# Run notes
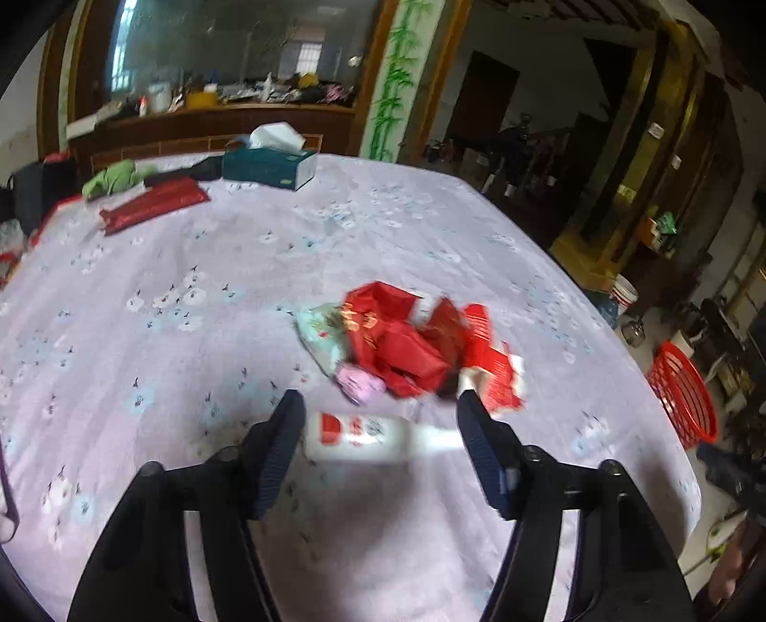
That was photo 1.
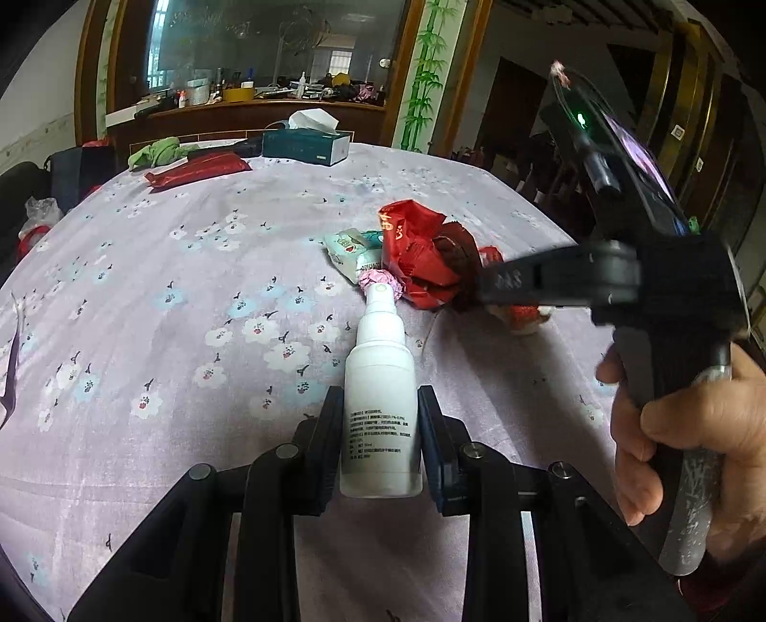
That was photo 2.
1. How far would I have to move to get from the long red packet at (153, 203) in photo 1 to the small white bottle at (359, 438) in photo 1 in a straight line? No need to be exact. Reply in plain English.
408 millimeters or so.
